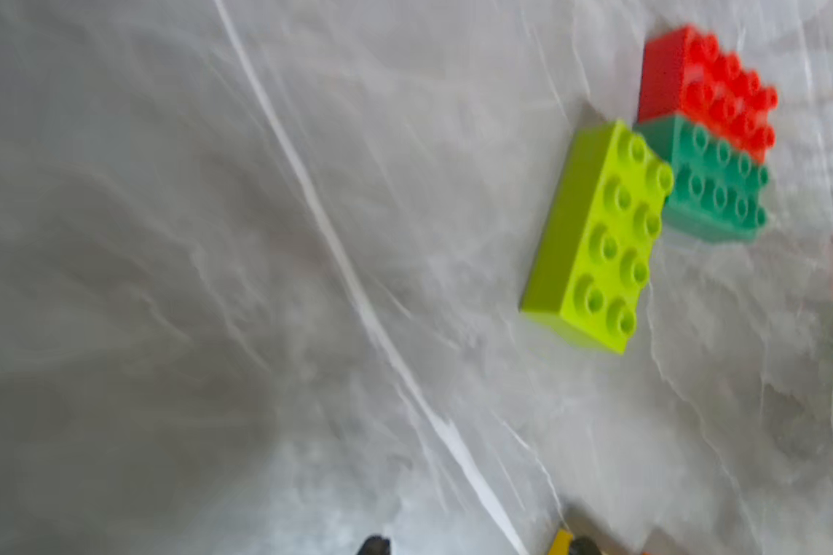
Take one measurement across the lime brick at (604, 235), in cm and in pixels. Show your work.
Actual size ≈ 3.7 cm
Edge pixels: (548, 217), (651, 250)
Size in the image = √((651 - 548)² + (250 - 217)²) = 108 px
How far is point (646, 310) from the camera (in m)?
0.197
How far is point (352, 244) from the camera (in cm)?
12.5
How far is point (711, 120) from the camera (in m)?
0.190
